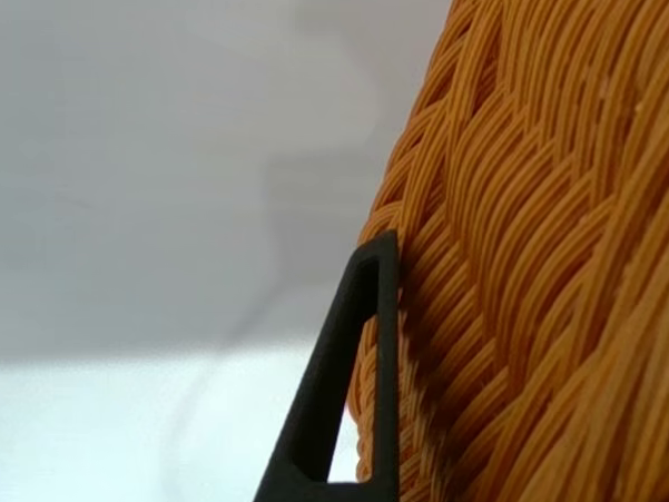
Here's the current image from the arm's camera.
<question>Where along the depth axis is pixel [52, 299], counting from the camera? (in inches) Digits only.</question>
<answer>10</answer>
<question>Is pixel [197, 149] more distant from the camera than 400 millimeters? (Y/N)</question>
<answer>N</answer>
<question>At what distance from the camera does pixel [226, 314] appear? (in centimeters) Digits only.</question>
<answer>28</answer>
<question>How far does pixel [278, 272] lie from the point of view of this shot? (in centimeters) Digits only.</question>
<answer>28</answer>
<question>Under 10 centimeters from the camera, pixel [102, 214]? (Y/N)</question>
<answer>N</answer>
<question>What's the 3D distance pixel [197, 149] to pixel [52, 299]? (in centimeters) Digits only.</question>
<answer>7</answer>
